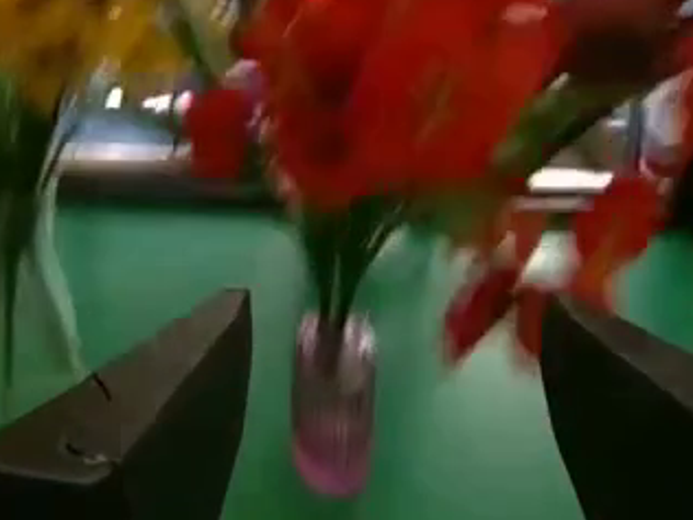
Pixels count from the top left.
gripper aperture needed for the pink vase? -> 4.4 cm.
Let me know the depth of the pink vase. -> 36.5 cm.
